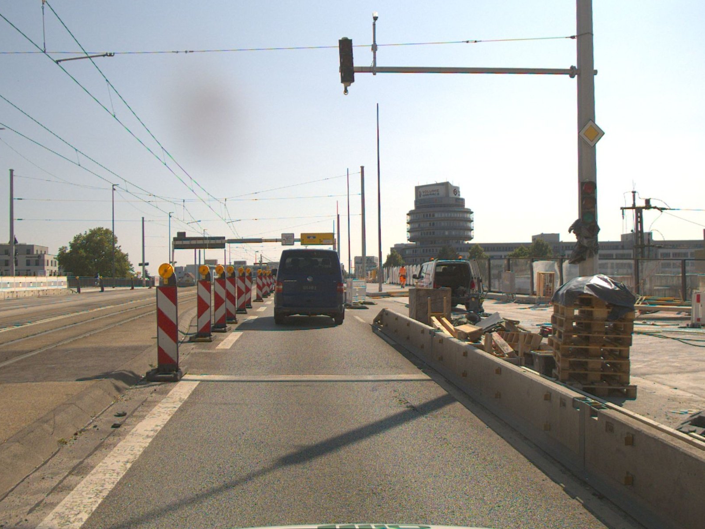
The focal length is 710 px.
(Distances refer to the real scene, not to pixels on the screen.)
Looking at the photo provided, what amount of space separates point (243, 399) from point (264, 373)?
2030 mm

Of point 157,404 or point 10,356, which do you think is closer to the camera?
point 157,404

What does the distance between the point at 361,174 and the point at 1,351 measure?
4834 centimetres

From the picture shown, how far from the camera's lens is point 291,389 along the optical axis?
8.94 meters

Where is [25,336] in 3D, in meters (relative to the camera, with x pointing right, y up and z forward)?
(-6.78, -1.42, 14.60)

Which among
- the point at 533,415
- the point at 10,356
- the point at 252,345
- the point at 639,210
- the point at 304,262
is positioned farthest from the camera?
the point at 639,210

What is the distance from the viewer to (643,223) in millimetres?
45021

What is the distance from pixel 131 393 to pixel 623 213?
136 ft

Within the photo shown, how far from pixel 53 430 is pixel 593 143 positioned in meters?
11.9

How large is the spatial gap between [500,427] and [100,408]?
4.06 m

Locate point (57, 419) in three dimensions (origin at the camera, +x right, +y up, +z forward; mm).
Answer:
(-2661, -1328, 6357)

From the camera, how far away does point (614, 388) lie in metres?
8.98

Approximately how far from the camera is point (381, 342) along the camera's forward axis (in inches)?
567

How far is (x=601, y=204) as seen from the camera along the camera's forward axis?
1394cm

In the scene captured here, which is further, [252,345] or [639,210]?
[639,210]

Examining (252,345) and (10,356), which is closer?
(10,356)

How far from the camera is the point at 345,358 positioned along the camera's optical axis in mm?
11959

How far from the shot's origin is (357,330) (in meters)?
17.2

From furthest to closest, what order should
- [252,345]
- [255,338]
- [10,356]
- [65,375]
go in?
[255,338] > [252,345] > [10,356] > [65,375]

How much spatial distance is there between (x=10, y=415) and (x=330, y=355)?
21.1ft

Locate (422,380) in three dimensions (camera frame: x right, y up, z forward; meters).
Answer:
(0.95, -1.50, 9.72)

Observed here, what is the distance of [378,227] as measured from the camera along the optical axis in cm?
4800

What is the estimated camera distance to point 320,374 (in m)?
10.1
